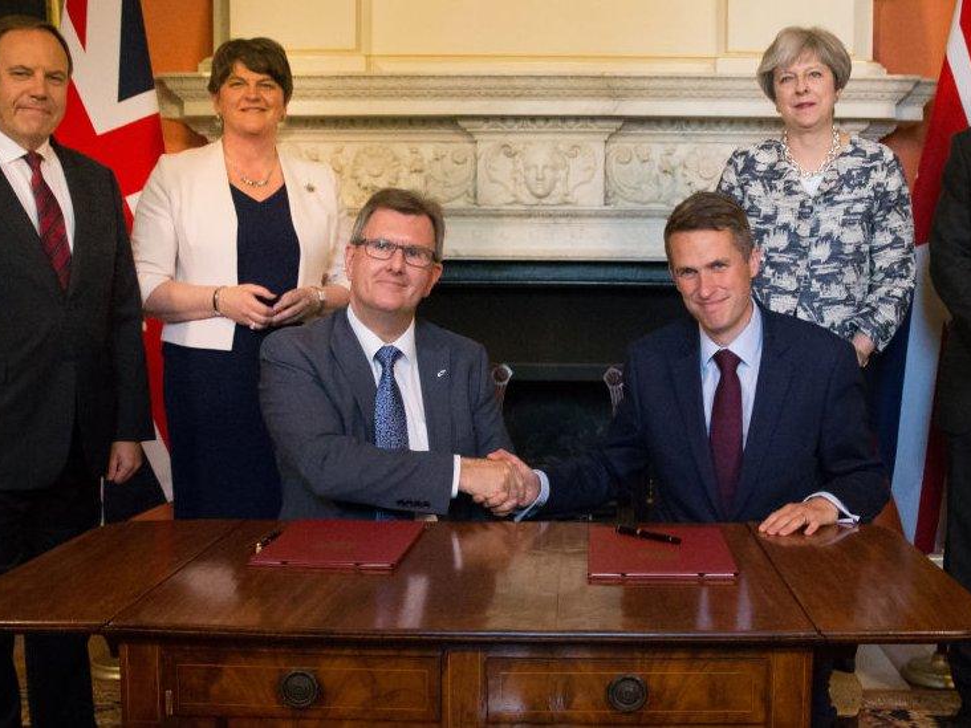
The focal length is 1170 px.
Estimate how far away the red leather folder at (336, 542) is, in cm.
186.1
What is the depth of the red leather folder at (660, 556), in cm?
179.1
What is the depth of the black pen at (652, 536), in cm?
193.2
